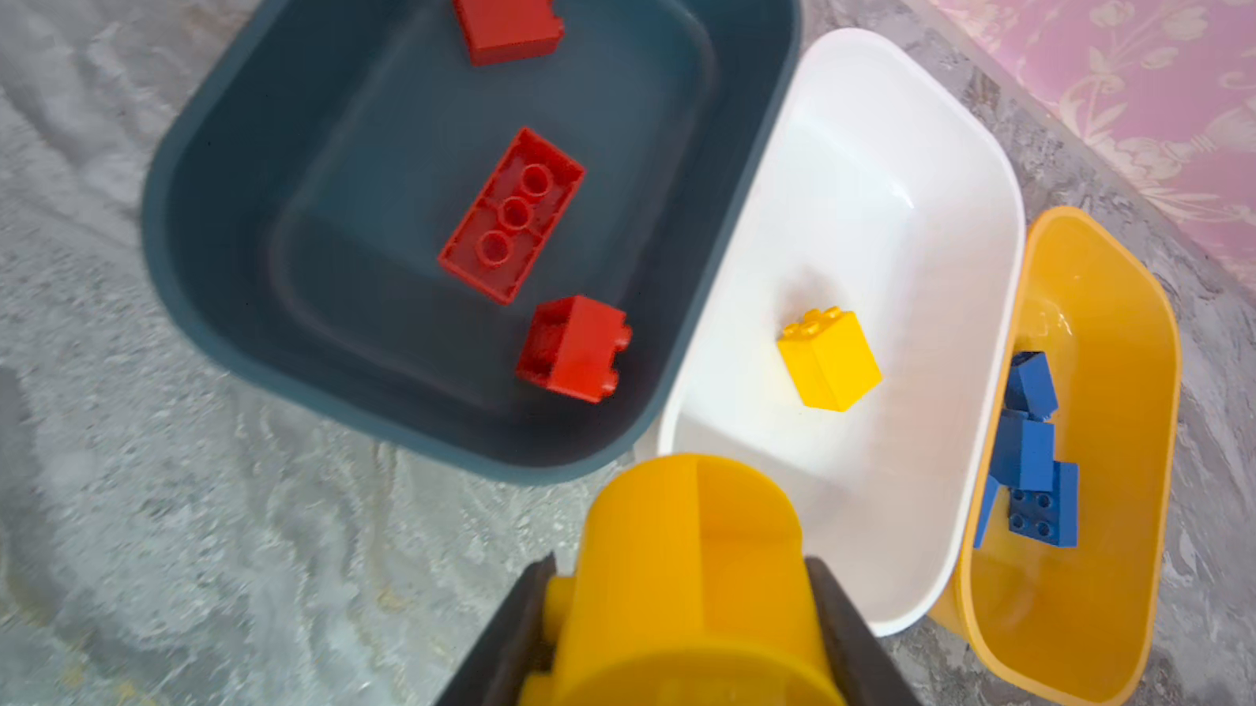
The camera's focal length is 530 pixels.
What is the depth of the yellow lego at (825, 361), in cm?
26.5
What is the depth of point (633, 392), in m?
0.20
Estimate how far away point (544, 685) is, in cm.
7.1
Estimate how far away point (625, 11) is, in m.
0.27
